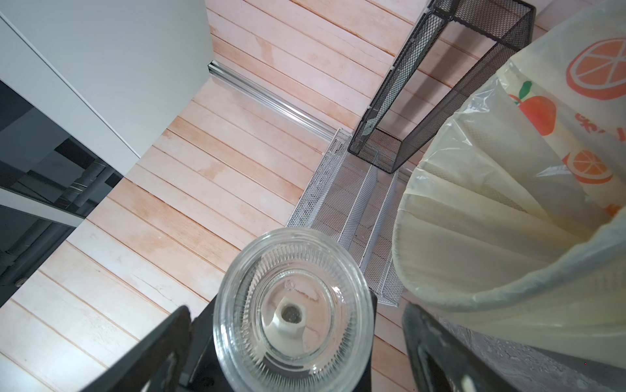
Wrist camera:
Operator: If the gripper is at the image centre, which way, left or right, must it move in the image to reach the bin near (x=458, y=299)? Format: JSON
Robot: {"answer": "right"}
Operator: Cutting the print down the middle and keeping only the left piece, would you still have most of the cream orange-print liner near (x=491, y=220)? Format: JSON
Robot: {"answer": "no"}
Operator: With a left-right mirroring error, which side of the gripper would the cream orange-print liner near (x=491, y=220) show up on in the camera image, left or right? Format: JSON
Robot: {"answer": "left"}
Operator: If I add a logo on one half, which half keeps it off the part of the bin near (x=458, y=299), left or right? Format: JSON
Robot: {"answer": "left"}
